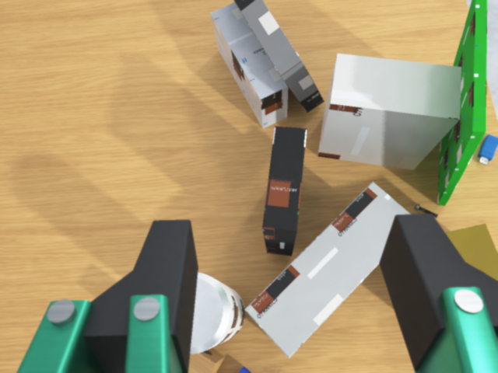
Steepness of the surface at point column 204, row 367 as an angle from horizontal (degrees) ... 0
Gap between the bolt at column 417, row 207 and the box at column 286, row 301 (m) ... 0.038
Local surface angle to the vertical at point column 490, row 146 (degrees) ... 90
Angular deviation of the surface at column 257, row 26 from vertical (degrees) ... 71
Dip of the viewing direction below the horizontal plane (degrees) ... 72
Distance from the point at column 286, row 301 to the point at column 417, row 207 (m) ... 0.181
